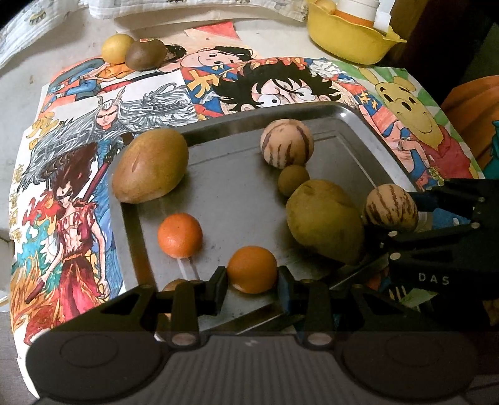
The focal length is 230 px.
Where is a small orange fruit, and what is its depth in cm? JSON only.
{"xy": [179, 234], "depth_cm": 15.6}
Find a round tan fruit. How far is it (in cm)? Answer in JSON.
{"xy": [286, 141], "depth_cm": 18.9}
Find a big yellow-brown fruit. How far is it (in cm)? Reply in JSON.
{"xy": [151, 168], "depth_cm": 15.7}
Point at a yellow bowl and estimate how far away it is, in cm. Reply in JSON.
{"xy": [357, 44], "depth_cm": 29.8}
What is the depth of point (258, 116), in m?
0.24
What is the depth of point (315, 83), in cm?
30.1
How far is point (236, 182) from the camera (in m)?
0.21
